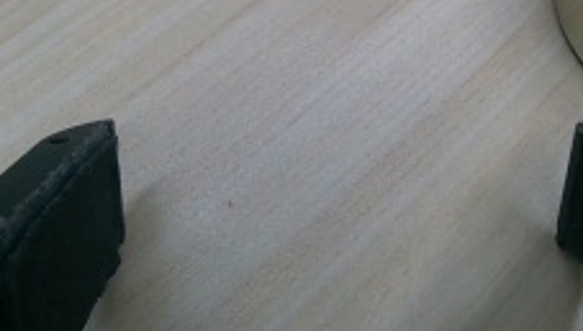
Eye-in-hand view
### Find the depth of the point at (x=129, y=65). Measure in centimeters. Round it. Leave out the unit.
12

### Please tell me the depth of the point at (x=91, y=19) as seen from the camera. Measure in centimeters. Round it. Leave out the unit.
12

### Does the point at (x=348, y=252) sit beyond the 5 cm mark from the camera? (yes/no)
Yes

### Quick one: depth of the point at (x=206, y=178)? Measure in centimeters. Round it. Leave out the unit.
11

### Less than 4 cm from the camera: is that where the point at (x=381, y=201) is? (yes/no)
No

